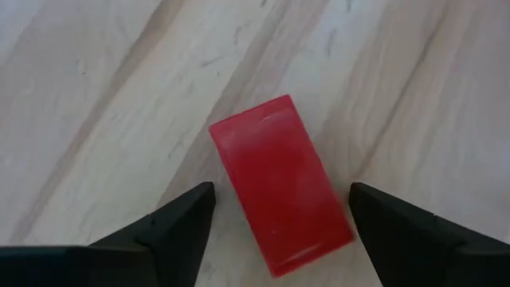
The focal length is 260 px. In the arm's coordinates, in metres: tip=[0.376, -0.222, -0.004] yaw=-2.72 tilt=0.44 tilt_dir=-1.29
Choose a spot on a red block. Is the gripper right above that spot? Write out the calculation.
Red block: at (280, 183)
Going straight down, the gripper lands at: (280, 191)
Error right in the picture: about -0.002 m
Error up in the picture: about 0.004 m
Picture right, in the arm's axes = (cos(yaw), sin(yaw)) = (cos(-2.72), sin(-2.72)) = (-0.912, -0.409)
Picture up, in the arm's axes = (-sin(yaw), cos(yaw)) = (0.409, -0.912)
Move = error right * picture right + error up * picture up = -0.002 * (-0.912, -0.409) + 0.004 * (0.409, -0.912) = (0.003, -0.003) m
Goal = tip + move = (0.376, -0.222) + (0.003, -0.003) = (0.379, -0.225) m
Distance to move = sqrt(0.003^2 + (-0.003)^2) = 0.004 m
Lined up (within 0.02 m)? 0.004 < 0.02, so yes
